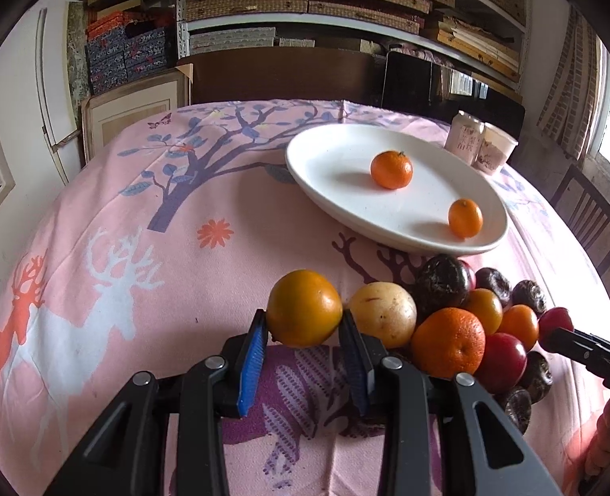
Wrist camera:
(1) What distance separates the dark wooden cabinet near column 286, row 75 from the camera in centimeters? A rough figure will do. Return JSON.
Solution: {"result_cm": 89}
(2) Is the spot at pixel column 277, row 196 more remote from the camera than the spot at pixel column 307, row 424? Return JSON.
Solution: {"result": true}
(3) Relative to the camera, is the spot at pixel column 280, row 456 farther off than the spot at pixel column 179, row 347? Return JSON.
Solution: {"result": false}
